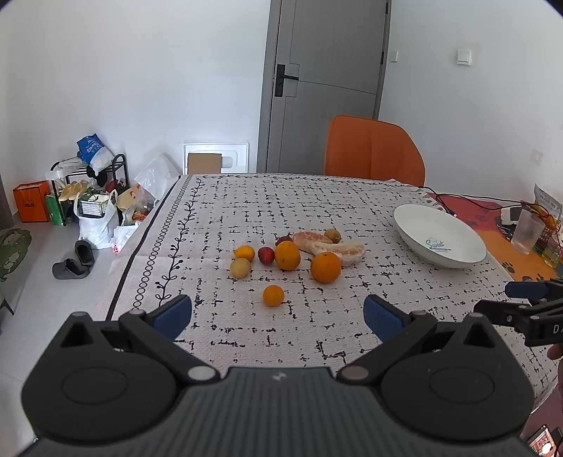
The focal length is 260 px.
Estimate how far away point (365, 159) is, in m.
0.96
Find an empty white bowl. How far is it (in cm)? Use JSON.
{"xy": [440, 225], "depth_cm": 48.6}
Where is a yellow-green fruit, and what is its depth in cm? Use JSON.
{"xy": [240, 267], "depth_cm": 32.8}
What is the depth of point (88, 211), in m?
1.38
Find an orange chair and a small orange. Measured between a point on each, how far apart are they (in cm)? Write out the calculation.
Orange chair: pixel (373, 151), depth ≈ 96.8 cm
Small orange: pixel (273, 295), depth ≈ 29.2 cm
Offset in the image plane ≈ 55.7 cm
Depth offset = 96.8 - 29.2 = 67.6 cm
Distance = √(offset in the image plane² + depth offset²) = √(55.7² + 67.6²) = 87.6 cm
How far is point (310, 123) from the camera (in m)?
1.75
